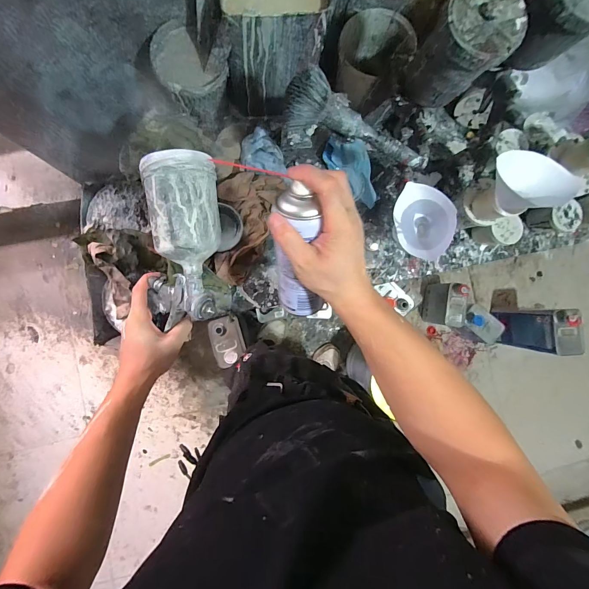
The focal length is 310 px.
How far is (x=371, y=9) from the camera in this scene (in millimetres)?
539

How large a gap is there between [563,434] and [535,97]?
4.399 feet

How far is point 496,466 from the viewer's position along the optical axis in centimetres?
29.8

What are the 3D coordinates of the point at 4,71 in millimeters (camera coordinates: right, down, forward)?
(-543, -418, 537)

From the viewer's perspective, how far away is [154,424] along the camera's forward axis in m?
1.305

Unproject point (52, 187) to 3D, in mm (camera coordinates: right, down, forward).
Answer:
(-889, -394, 1084)

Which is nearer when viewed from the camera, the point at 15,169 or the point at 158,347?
the point at 158,347

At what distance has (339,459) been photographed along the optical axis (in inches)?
12.44

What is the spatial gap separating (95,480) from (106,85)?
726 mm

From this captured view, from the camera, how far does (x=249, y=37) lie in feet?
1.536

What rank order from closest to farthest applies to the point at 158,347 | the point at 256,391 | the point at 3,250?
the point at 158,347, the point at 256,391, the point at 3,250

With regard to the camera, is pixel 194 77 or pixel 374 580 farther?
pixel 194 77

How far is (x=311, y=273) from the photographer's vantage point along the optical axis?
12.49 inches

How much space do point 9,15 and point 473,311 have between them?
1.468m

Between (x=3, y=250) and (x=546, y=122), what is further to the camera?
(x=3, y=250)

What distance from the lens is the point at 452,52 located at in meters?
0.366

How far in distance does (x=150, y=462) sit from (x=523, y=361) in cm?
158.5

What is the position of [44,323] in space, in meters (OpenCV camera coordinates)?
(-1.043, 0.119, 1.261)

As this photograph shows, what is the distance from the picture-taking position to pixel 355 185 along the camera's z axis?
0.653 metres

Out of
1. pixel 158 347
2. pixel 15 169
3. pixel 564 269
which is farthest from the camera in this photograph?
pixel 564 269

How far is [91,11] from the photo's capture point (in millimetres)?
471

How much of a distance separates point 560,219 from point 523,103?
25.4 centimetres

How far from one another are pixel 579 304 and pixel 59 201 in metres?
2.131
